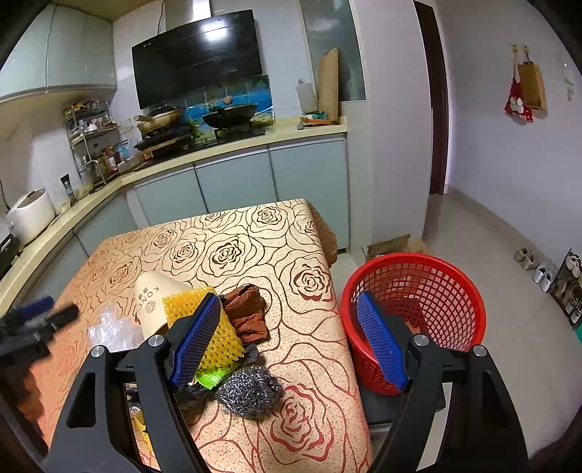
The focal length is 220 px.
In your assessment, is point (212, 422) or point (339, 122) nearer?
point (212, 422)

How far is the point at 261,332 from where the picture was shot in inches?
9.04

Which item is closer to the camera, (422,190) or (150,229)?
(150,229)

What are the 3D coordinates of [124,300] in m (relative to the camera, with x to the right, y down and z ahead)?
(-0.294, 0.111, 0.312)

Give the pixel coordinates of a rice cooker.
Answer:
(31, 218)

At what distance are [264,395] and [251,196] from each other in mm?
1011

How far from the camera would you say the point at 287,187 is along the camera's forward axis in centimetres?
109.6

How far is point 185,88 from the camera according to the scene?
1084 mm

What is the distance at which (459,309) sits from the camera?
257mm

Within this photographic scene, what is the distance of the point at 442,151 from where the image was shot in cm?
169.4

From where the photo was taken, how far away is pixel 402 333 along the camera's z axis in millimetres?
78

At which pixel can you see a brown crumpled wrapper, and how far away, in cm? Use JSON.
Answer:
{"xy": [249, 313], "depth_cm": 24.8}

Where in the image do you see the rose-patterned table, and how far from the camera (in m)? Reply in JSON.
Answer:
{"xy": [233, 251], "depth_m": 0.393}

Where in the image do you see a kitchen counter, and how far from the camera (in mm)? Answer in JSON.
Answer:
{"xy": [236, 144], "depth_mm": 951}

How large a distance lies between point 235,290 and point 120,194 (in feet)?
3.549

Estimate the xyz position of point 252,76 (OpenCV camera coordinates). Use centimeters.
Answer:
(-24.5, -108.3, 119.9)

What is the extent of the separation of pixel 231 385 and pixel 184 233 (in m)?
0.406

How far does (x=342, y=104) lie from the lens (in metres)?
0.911

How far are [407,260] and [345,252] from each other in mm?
1103

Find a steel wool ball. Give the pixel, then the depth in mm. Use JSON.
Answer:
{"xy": [249, 391], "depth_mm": 150}

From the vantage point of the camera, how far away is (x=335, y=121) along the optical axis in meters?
1.002

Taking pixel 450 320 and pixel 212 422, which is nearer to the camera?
pixel 212 422

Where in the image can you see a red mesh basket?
(437, 287)
